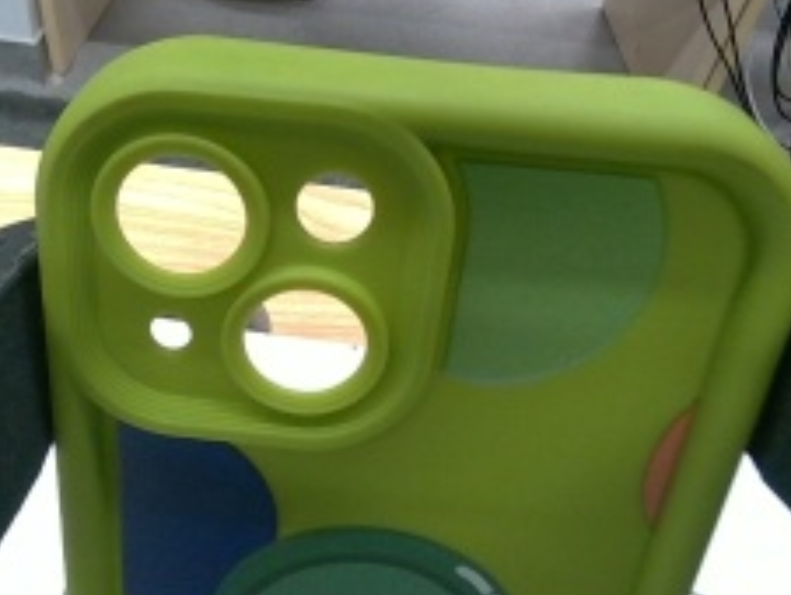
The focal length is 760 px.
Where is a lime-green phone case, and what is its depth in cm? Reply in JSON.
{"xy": [481, 481], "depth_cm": 8.7}
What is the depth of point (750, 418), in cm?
8.3
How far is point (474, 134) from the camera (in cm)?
7.2
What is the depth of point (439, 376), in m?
0.084
